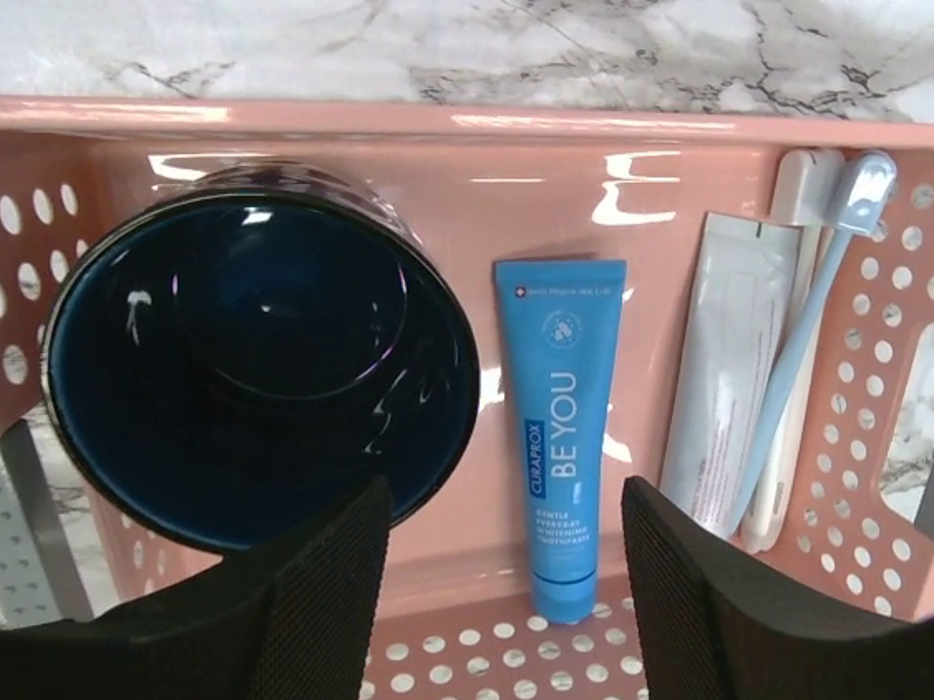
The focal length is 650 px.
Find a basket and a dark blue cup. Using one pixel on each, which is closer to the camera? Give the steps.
Basket: pixel (480, 695), depth ≈ 24.7 cm
Dark blue cup: pixel (257, 349), depth ≈ 20.9 cm
Comparison: 20.9 < 24.7
Closer: dark blue cup
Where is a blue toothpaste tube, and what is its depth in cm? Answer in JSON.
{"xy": [559, 307], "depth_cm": 23.0}
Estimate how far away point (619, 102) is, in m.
0.225
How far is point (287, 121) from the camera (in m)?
0.126
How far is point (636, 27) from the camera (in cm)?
21.7
